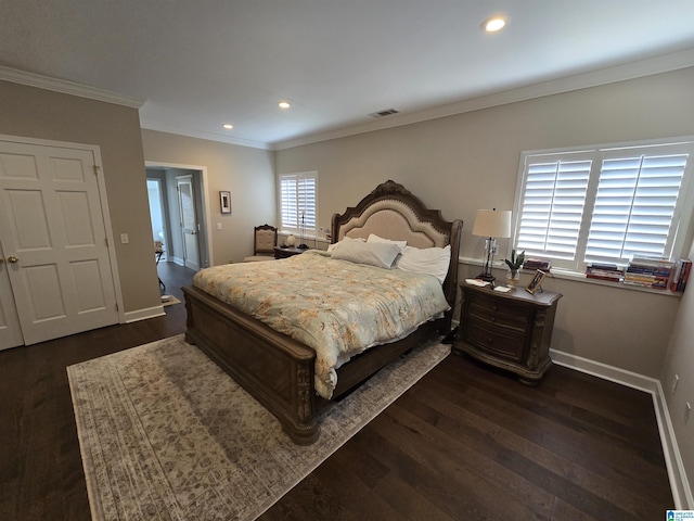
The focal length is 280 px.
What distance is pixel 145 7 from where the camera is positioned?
5.89 feet

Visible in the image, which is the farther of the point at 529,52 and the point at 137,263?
the point at 137,263

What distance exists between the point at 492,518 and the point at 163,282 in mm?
6043

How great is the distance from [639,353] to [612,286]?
63 cm

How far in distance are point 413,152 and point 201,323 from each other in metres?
3.38

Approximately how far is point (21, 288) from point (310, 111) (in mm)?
3841

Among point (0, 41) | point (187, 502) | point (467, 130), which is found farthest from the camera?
point (467, 130)

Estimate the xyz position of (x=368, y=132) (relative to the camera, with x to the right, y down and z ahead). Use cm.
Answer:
(32, -195, 435)

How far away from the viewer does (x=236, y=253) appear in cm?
590

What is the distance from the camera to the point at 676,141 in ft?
7.59

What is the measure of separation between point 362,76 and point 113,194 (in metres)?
3.25

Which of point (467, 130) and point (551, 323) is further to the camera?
point (467, 130)

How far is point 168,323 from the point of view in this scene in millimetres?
3777

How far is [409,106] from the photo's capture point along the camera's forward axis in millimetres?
3525

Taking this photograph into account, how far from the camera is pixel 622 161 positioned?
99.6 inches

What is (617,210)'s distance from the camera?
102 inches

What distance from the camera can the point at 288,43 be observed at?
2191 millimetres

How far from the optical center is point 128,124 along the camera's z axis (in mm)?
3469

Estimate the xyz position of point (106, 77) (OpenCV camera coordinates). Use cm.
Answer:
(-240, -183, 285)

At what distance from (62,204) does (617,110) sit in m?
5.66

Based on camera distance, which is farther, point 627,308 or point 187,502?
point 627,308

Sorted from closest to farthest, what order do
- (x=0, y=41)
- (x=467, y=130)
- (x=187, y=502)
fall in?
(x=187, y=502) < (x=0, y=41) < (x=467, y=130)

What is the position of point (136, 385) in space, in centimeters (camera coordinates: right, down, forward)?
(-185, 110, 249)
